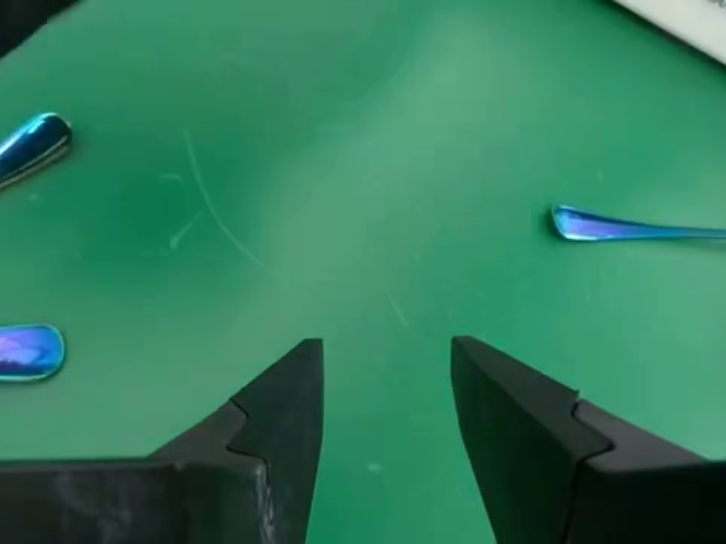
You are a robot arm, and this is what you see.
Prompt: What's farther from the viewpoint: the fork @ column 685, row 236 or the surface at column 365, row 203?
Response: My answer is the fork @ column 685, row 236.

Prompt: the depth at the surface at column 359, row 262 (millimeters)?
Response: Close to 207 millimeters.

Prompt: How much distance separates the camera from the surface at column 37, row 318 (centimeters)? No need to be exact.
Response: Somewhere near 16 centimeters.

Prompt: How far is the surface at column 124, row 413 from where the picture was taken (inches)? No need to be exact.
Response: I'd say 6 inches.

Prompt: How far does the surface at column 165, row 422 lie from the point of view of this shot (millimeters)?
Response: 161 millimeters or so.

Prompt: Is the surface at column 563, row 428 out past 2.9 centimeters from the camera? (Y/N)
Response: Y

